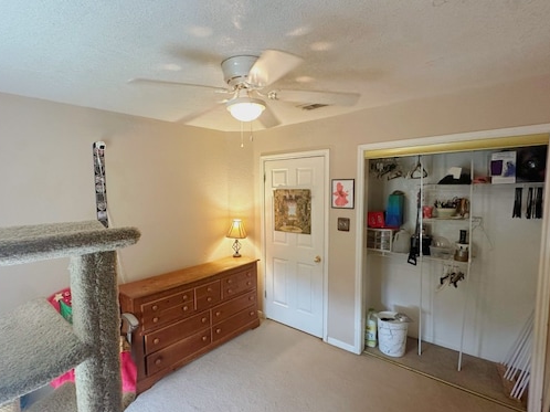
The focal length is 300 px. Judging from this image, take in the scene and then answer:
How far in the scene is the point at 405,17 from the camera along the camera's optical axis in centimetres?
133

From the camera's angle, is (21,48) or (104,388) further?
(21,48)

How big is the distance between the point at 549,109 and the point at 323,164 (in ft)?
5.54

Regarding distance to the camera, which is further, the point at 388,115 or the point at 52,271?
the point at 388,115

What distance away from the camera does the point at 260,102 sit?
65.4 inches

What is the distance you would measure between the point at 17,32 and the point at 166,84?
2.42 ft

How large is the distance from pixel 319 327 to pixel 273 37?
292 centimetres

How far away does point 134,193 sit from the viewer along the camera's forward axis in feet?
9.05

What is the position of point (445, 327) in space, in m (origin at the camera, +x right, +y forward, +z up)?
(1.73, 3.23, -1.25)

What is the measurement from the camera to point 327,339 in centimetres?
326

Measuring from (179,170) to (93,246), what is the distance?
107 inches

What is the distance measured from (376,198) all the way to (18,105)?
338 centimetres

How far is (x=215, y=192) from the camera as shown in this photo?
11.8ft

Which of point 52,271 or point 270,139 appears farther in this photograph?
point 270,139

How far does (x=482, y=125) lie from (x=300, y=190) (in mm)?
1657

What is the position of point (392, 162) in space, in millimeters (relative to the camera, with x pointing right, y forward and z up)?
(1240, 3361, 455)

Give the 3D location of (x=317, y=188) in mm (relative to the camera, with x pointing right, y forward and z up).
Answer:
(440, 3294, 184)

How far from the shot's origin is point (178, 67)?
1.71m

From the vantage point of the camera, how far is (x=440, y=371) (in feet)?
9.25

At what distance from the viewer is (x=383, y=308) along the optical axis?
3530 mm

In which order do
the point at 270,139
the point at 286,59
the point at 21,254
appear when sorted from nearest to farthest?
the point at 21,254
the point at 286,59
the point at 270,139

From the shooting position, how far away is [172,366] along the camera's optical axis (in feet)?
8.49

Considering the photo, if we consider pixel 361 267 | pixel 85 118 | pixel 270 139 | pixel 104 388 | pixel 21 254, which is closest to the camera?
pixel 21 254
